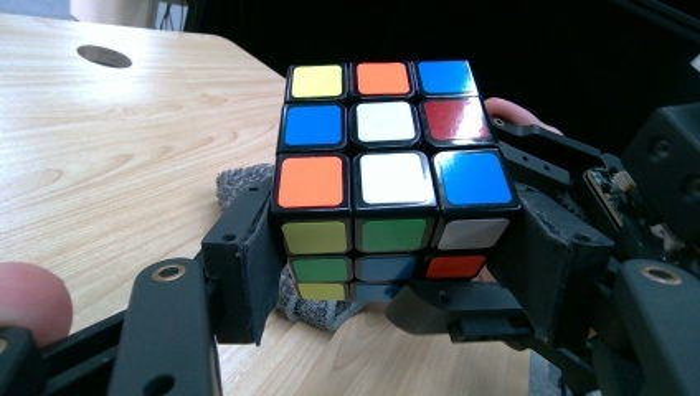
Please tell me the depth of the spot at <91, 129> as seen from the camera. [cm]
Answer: approximately 29 cm
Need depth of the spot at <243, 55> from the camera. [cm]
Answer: approximately 58 cm
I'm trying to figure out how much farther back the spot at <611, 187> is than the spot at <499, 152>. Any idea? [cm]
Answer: approximately 6 cm
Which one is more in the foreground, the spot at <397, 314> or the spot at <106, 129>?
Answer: the spot at <397, 314>
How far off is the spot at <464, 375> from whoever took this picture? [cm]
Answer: approximately 26 cm
